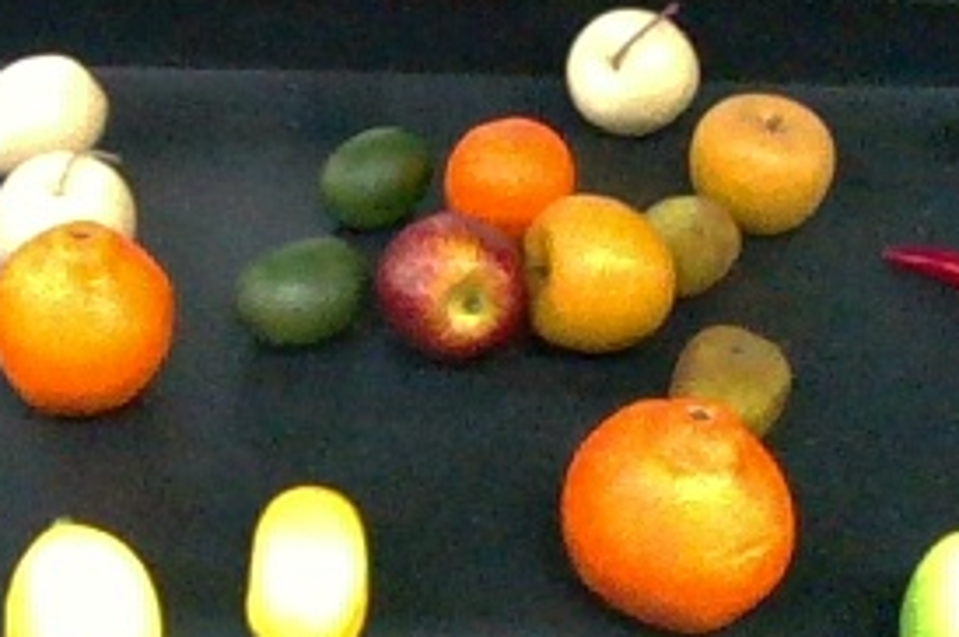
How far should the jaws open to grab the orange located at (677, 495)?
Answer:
9.7 centimetres
